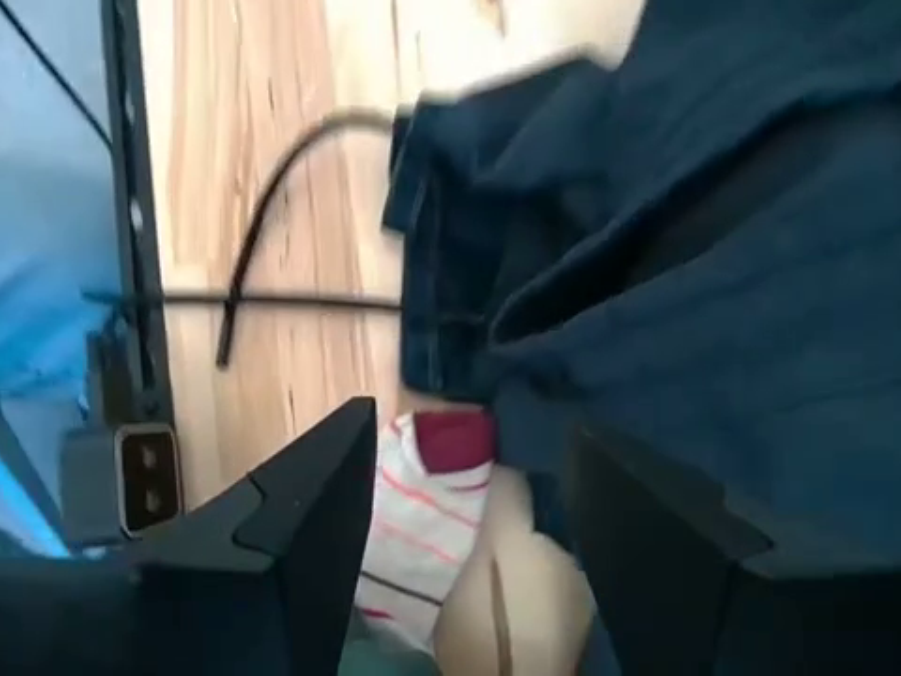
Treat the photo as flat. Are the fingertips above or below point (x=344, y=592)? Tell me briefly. In the photo, the fingertips are above point (x=344, y=592).
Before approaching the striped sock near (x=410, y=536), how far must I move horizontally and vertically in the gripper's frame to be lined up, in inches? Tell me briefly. It's 0.5in left and 5.0in down.
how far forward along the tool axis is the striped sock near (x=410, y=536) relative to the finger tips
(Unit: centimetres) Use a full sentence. The remaining forward travel before the fingers are even with the striped sock near (x=410, y=536) is 13.3cm.
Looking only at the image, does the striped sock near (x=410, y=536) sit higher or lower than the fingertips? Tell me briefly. The striped sock near (x=410, y=536) is lower in the image.
